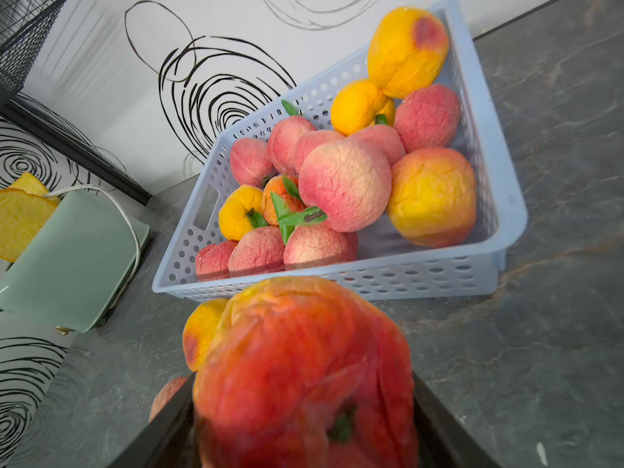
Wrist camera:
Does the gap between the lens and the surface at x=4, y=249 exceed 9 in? Yep.
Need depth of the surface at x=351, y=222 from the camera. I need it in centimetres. Maybe 18.4 cm.
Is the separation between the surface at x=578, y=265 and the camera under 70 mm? Nope.
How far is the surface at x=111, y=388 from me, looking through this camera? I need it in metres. The depth is 0.391 m.
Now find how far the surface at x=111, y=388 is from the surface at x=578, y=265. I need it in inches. My estimate is 22.2 in.
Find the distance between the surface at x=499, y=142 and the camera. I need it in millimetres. Roughly 152 mm from the viewpoint.
